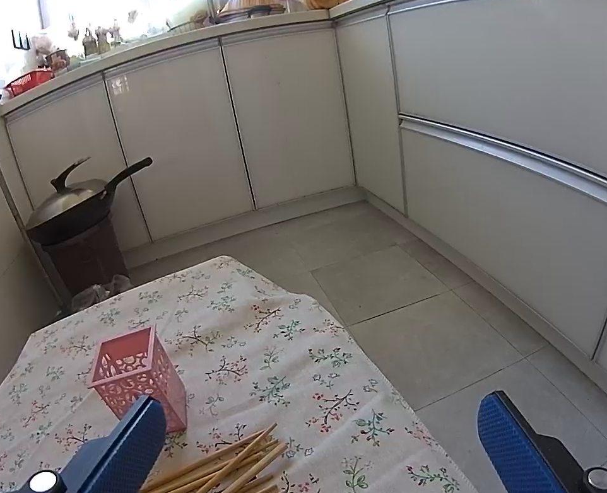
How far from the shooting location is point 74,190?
1.02 metres

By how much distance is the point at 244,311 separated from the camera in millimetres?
562

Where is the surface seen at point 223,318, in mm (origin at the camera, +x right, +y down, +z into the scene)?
(-117, 103, 551)

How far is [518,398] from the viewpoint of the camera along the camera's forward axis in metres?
0.62

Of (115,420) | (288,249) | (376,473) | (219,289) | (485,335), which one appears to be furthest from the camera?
(288,249)

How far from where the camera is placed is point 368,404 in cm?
37.6

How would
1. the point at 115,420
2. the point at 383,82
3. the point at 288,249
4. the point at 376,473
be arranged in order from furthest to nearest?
the point at 288,249 → the point at 383,82 → the point at 115,420 → the point at 376,473

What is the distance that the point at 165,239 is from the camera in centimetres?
138.9

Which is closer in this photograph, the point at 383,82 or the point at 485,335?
the point at 485,335

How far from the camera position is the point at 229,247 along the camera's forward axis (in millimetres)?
1405

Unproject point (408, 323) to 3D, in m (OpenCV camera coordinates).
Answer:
(0.246, 0.177, 0.876)

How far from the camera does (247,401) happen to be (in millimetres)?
412

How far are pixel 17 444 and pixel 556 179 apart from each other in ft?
3.06

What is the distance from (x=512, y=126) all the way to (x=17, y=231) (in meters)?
1.38

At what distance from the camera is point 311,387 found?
0.42m

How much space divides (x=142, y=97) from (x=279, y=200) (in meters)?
0.64

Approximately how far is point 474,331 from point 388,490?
60.9cm

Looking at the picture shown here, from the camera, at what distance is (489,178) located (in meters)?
0.74

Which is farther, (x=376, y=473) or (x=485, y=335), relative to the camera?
(x=485, y=335)

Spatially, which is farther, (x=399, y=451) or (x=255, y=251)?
(x=255, y=251)

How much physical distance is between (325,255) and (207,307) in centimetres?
69.3

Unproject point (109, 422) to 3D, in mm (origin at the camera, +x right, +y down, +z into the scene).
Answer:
(-248, 212, 410)

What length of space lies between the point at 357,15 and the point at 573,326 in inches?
41.02
